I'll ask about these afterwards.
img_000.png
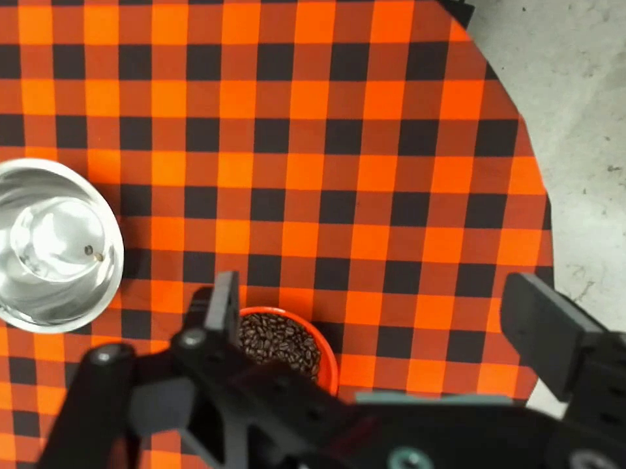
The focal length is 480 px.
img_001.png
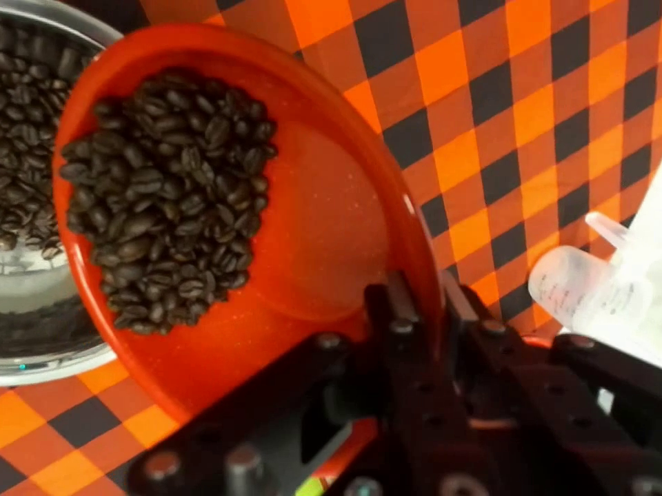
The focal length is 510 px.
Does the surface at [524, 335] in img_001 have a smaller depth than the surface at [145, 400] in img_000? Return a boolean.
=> False
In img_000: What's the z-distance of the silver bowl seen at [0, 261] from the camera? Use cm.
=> 55.2 cm.
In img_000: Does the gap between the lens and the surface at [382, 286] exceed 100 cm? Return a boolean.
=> False
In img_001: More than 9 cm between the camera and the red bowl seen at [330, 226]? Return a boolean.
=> True
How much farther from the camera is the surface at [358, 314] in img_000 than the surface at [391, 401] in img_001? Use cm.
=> 48.2 cm.
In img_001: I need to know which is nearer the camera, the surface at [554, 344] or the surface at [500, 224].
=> The surface at [554, 344].
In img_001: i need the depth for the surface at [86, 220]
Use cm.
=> 18.3 cm.
